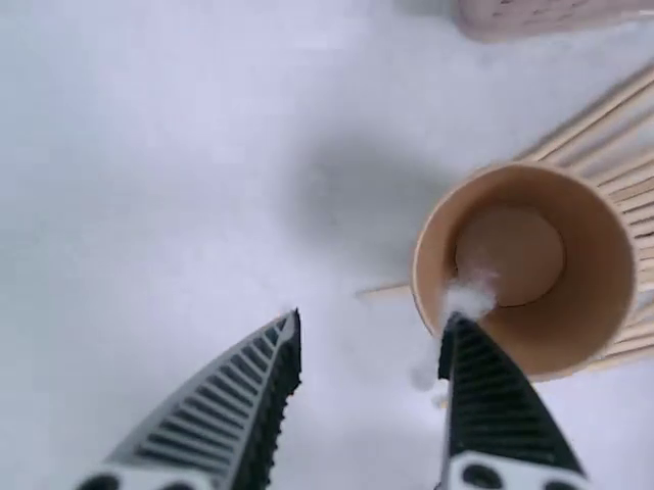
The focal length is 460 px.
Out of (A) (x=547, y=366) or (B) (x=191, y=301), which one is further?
(B) (x=191, y=301)

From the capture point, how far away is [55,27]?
261 millimetres

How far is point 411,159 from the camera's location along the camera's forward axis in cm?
24.5

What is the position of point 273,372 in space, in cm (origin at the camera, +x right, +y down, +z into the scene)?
(-1.2, 2.9, 10.6)

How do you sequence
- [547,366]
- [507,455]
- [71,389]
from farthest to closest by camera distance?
1. [71,389]
2. [547,366]
3. [507,455]

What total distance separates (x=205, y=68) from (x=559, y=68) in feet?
0.60

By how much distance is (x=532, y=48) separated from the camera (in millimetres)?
229

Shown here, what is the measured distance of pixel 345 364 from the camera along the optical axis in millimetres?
270

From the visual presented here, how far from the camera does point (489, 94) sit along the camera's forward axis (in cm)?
23.5

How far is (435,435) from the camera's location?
0.27m

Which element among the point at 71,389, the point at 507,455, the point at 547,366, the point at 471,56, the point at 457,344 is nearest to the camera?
the point at 507,455

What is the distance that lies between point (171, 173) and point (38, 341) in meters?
0.14

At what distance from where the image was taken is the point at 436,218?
0.17 metres

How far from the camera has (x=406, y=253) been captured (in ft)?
0.84

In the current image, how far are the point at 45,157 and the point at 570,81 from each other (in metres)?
0.29

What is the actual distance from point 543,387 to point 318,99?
0.658 ft

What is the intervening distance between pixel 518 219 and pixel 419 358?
9.4 cm

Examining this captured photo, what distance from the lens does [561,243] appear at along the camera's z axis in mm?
230

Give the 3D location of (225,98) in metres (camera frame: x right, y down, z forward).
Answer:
(-0.056, -0.081, 0.254)

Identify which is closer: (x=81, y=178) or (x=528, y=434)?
(x=528, y=434)

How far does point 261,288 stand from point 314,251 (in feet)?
0.13

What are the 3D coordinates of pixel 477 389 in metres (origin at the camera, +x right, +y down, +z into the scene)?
(0.031, 0.030, 0.097)

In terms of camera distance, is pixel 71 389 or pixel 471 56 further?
pixel 71 389
